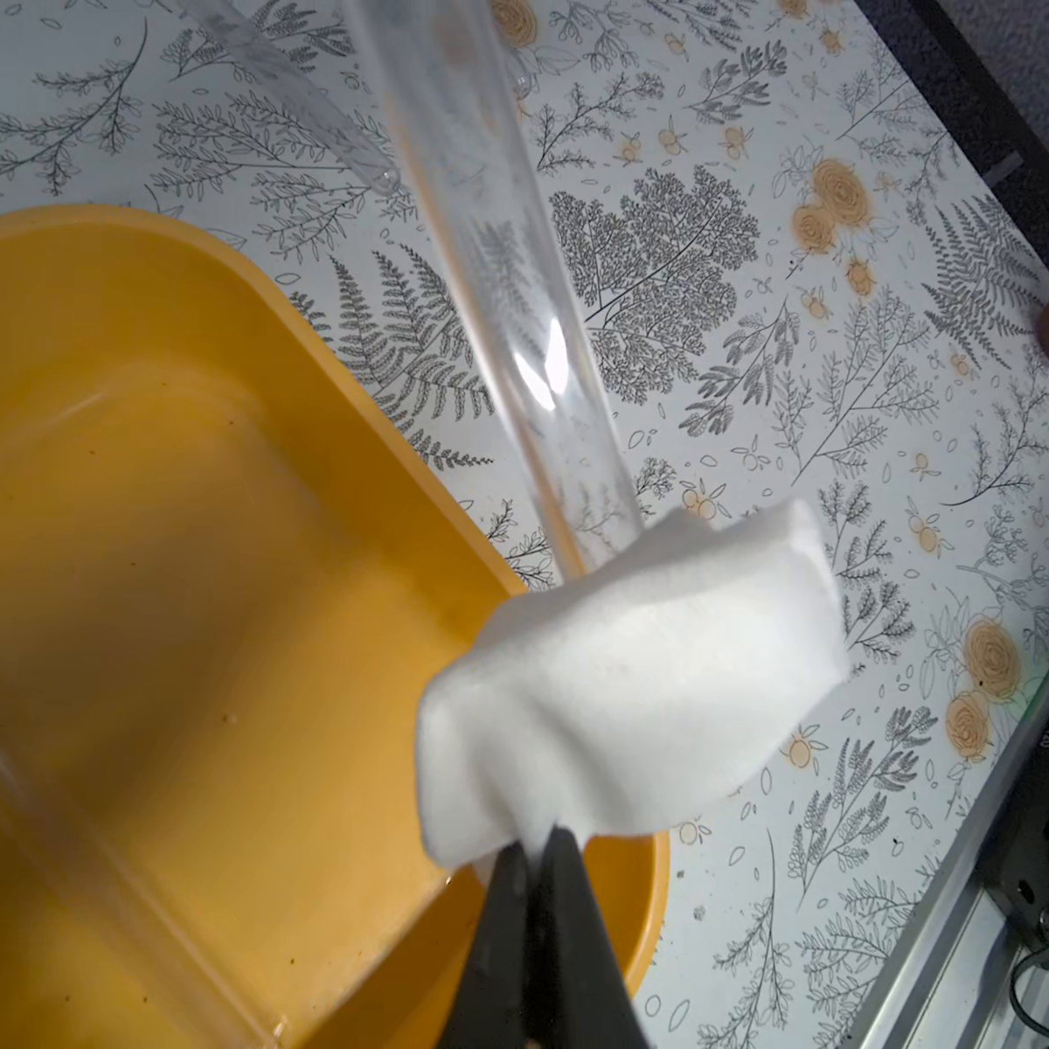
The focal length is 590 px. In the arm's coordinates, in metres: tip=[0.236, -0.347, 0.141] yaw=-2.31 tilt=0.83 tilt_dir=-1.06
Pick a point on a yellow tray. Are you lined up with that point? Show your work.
Yellow tray: at (45, 434)
Spot straight below the gripper: (415, 785)
Gap right in the picture ≈ -0.126 m
Gap up in the picture ≈ 0.103 m
Picture right, in the arm's axes = (cos(yaw), sin(yaw)) = (cos(-2.31), sin(-2.31)) = (-0.674, -0.739)
Picture up, in the arm's axes = (-sin(yaw), cos(yaw)) = (0.739, -0.674)
Move = gap right · picture right + gap up · picture up = -0.126 · (-0.674, -0.739) + 0.103 · (0.739, -0.674) = (0.161, 0.024) m
New position = tip + move = (0.236, -0.347) + (0.161, 0.024) = (0.397, -0.323) m
Length of the move = √(0.161² + 0.024²) = 0.163 m
Lined up (within 0.02 m)? 0.163 ≥ 0.02, so no
